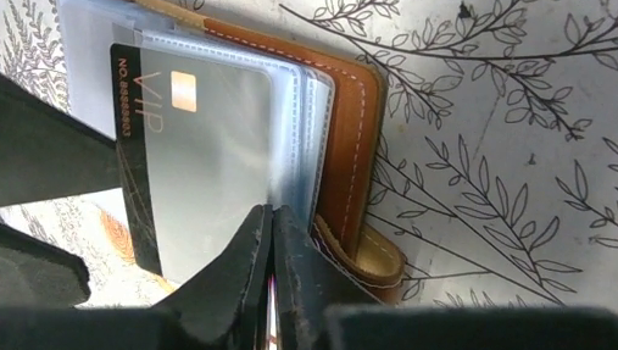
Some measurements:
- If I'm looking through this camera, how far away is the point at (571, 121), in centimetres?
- Approx. 9.7 cm.
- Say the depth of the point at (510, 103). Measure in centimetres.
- Approx. 10.4 cm.
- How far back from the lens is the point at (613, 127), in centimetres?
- Approx. 9.3 cm.
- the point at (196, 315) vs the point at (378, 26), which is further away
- The point at (378, 26).
